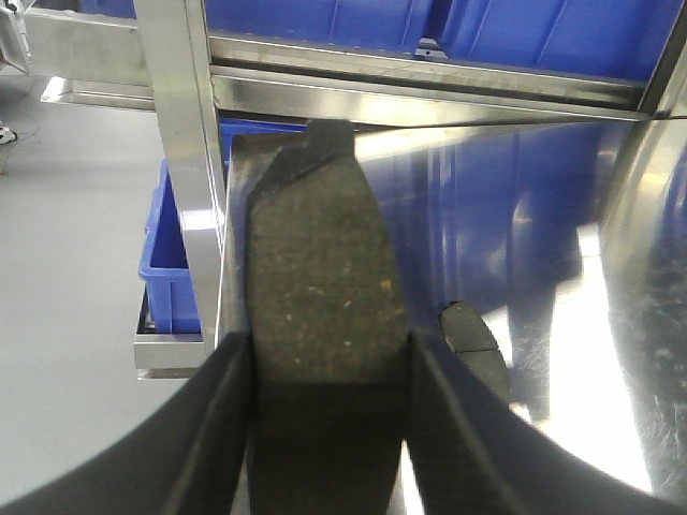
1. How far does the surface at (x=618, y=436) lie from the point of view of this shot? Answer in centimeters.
33.7
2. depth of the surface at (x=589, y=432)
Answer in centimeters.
33.9
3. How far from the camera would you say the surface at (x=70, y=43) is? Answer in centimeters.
57.5
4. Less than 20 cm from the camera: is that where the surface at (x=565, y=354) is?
no
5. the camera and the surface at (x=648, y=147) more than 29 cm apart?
yes
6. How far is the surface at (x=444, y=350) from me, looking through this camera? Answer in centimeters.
10.6
